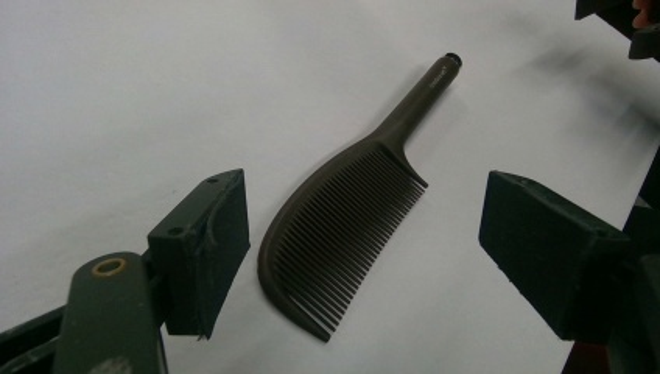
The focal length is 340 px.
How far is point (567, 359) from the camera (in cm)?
17.5
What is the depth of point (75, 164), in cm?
14.6
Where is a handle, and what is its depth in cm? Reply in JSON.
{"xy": [393, 133], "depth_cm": 20.1}
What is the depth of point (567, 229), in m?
0.07
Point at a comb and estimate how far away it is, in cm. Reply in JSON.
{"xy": [340, 215], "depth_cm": 16.9}
